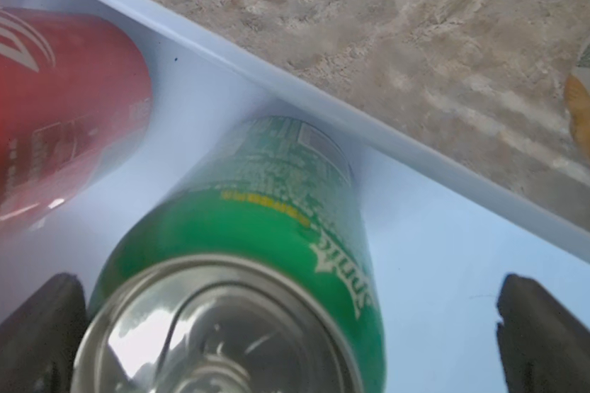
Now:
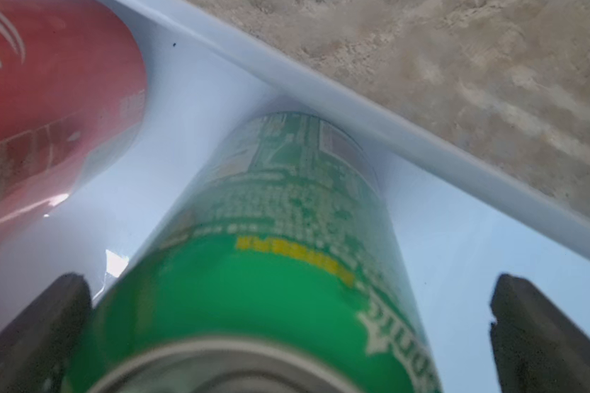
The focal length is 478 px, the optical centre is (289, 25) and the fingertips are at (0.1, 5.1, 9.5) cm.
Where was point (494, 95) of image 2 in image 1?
[455, 100]
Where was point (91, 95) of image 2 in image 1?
[106, 99]
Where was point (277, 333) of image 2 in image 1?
[250, 252]
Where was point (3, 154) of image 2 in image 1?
[40, 139]
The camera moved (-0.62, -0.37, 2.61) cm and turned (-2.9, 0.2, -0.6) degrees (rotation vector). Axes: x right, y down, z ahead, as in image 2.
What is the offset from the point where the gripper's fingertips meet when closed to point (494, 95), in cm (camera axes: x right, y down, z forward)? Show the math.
In image 1: (455, 100)
Lens distortion: small
Corrected for the turn = (455, 100) rotated by (2.9, -0.2, 0.6) degrees = (451, 77)
Parallax in x = 451 − 494 = -43 px
Pixels from centre = 451 − 289 = 162 px
Depth = (focal length × move right − pixels from centre × move ahead) ÷ parallax = (478 × (-0.62) − 162 × 2.61) ÷ (-43) = (-296.36 − 422.82) ÷ (-43) = -719.18 ÷ (-43) = 16.7 cm
Right of the camera ≈ 7.2 cm
Down from the camera ≈ 2.3 cm
From the fingertips = (right, down, depth) − fingertips = (7.2, 2.3, 16.7) − (0.1, 5.1, 9.5) = (7.1, -2.8, 7.2) cm
Between the fingers? no
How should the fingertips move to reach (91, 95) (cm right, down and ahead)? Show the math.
In image 1: (106, 99)
Lens distortion: small, but non-square pixels can throw off triangulation
Estimated depth ≈ 14.0 cm
Right of the camera ≈ -5.8 cm
Down from the camera ≈ 1.9 cm
From the fingertips = (right, down, depth) − fingertips = (-5.8, 1.9, 14.0) − (0.1, 5.1, 9.5) = (-5.9, -3.2, 4.5) cm
Between the fingers? no
